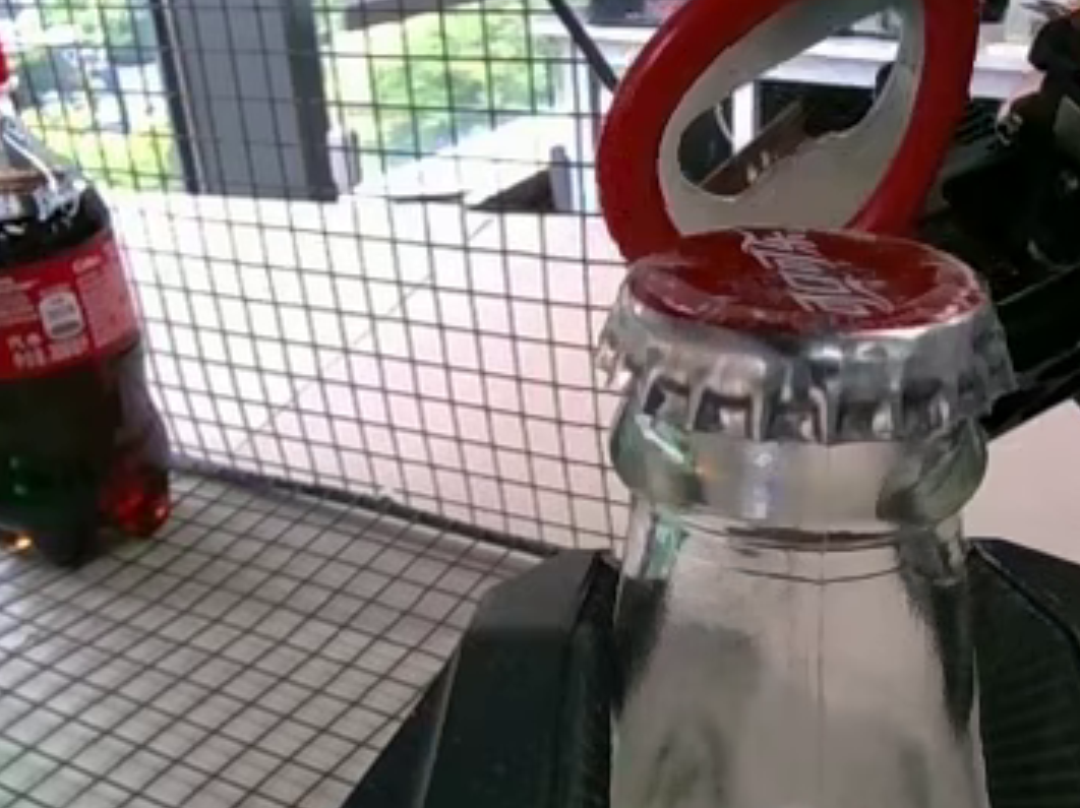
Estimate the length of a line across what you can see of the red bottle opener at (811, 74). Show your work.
Actual size ≈ 4.3 cm
Endpoints: (617, 93), (970, 60)
Size in pixels = √((970 - 617)² + (93 - 60)²) = 355 px
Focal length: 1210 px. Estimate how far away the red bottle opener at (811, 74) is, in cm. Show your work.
Depth = focal length · actual size / size in pixels = 1210 · 4.3 / 355 = 14.7 cm
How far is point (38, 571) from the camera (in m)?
0.383
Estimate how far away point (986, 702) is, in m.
0.100
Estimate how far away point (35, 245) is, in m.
0.335
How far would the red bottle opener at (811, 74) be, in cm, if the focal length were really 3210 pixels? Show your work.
Depth = focal length · actual size / size in pixels = 3210 · 4.3 / 355 = 38.9 cm
